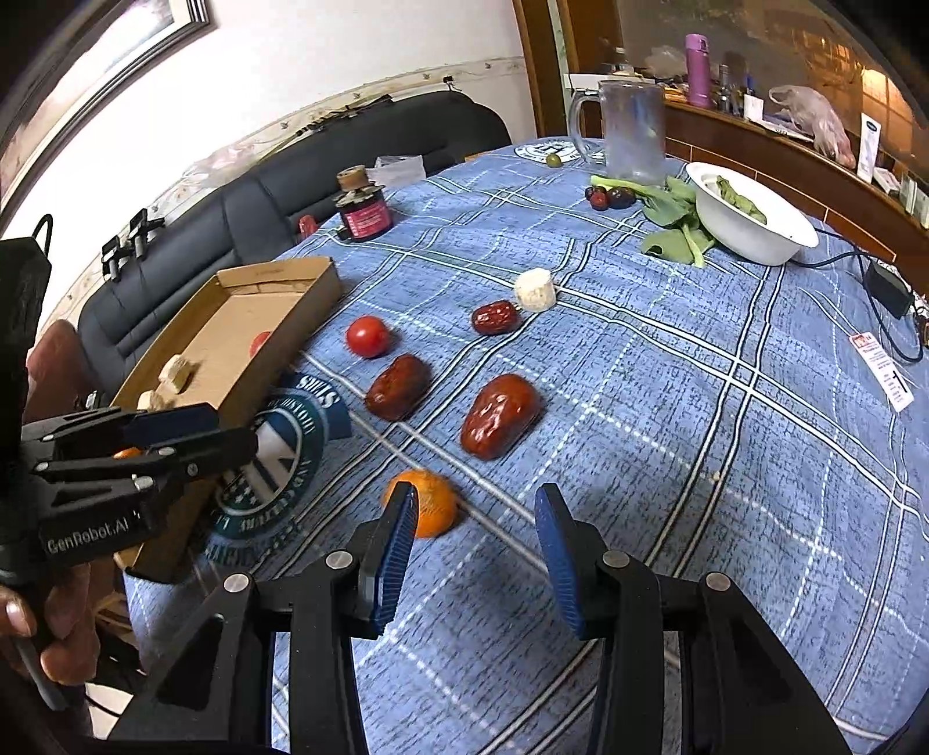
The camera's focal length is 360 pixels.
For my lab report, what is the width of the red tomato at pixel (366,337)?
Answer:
1.1 inches, roughly.
